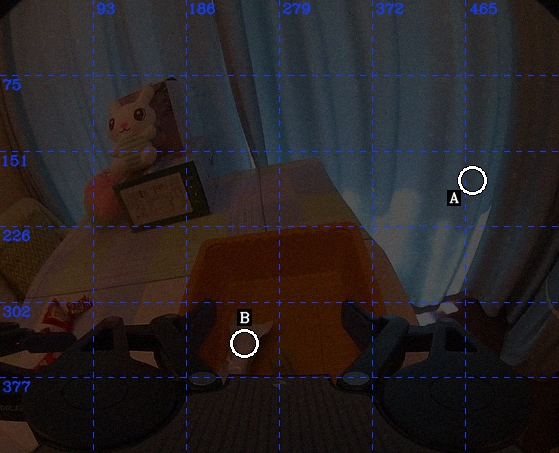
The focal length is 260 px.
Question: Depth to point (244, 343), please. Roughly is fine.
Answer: 272 millimeters.

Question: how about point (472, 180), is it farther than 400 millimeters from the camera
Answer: Yes.

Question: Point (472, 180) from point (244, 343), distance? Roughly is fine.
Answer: 787 millimeters.

